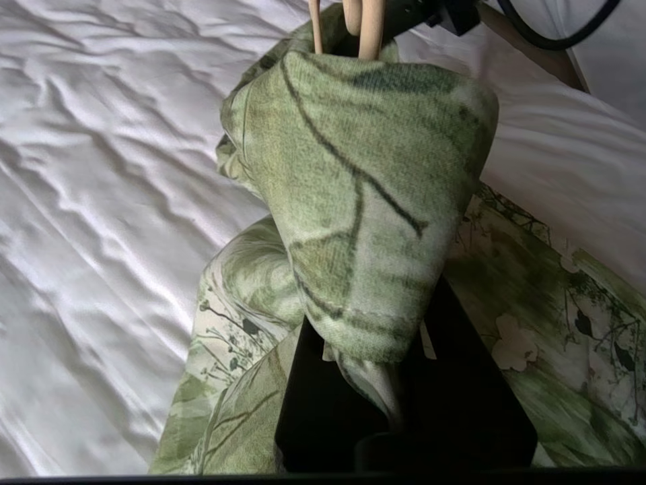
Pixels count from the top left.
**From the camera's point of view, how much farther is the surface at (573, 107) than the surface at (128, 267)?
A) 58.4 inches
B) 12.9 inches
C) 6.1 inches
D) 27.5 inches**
C

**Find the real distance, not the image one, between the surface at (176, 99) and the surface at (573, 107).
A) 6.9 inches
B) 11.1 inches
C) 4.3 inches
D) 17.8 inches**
D

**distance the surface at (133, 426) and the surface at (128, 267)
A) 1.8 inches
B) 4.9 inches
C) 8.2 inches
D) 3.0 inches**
B

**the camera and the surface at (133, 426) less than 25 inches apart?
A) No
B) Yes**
B

